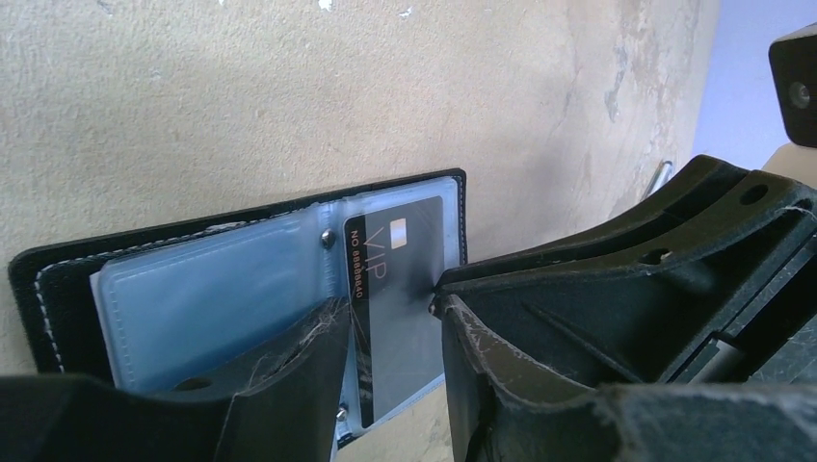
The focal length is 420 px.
The card holder @ (x=58, y=278), left or right of the fingertips, and how much?
A. right: 7.1 cm B. left: 7.1 cm
-> B.
